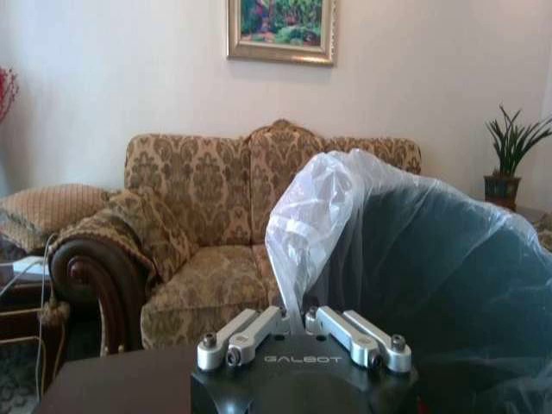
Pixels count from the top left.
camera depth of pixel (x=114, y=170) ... 190 centimetres
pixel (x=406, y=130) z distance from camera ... 236 centimetres
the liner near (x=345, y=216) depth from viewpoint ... 22 centimetres
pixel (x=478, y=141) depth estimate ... 253 centimetres
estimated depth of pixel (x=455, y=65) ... 239 centimetres
